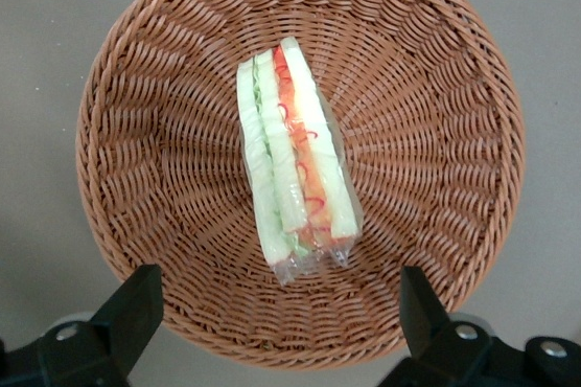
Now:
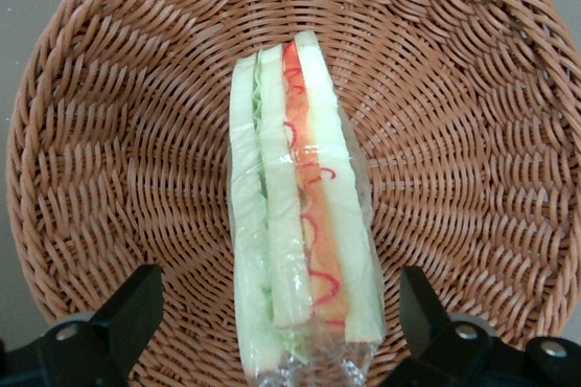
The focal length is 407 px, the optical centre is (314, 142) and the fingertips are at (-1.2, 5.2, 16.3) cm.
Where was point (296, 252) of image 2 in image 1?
[294, 184]
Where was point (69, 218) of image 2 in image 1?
[123, 197]
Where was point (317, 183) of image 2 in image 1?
[304, 141]
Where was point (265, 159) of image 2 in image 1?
[267, 130]
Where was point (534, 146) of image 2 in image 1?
[471, 107]
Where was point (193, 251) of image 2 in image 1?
[219, 217]
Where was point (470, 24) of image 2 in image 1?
[412, 19]
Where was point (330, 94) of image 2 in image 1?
[310, 81]
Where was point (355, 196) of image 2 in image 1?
[332, 147]
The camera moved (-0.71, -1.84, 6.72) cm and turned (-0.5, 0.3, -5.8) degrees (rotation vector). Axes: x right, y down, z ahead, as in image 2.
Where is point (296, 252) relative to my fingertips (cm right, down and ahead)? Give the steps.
Same point in image 1: (294, 184)
Lens distortion: small
Without the rotation = (294, 184) rotated by (0.5, -0.3, 5.8) degrees = (288, 178)
Shift in y = 178 - 252 = -74 px
Pixels from centre = 178 - 142 = 36 px
Depth = (focal length · move down - pixels from centre · move ahead) / shift = (407 · (-1.84) - 36 · 6.72) / (-74) = (-748.88 - 241.92) / (-74) = -990.8 / (-74) = 13.4 cm
Right of the camera = (x - centre x) · depth / focal length = (296 - 314) · 13.4 / 407 = -0.6 cm
Down from the camera = (y - centre y) · depth / focal length = (252 - 142) · 13.4 / 407 = 3.6 cm
From the fingertips = (right, down, depth) - fingertips = (-0.6, 3.6, 13.4) - (-1.2, 5.2, 16.3) = (0.6, -1.6, -2.9) cm
Between the fingers? no
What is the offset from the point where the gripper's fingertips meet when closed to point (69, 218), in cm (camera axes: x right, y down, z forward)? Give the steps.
Same point in image 1: (123, 197)
Lens distortion: small
Without the rotation = (123, 197) rotated by (0.5, -0.3, 5.8) degrees = (116, 174)
Shift in x = 116 - 69 = 47 px
Pixels from centre = 116 - 314 = -198 px
Depth = (focal length · move right - pixels from centre · move ahead) / shift = (407 · (-0.71) - (-198) · 6.72) / 47 = (-288.97 - (-1330.56)) / 47 = 1041.59 / 47 = 22.2 cm
Right of the camera = (x - centre x) · depth / focal length = (69 - 314) · 22.2 / 407 = -13.4 cm
Down from the camera = (y - centre y) · depth / focal length = (218 - 142) · 22.2 / 407 = 4.1 cm
From the fingertips = (right, down, depth) - fingertips = (-13.4, 4.1, 22.2) - (-1.2, 5.2, 16.3) = (-12.2, -1.1, 5.9) cm
Between the fingers? no
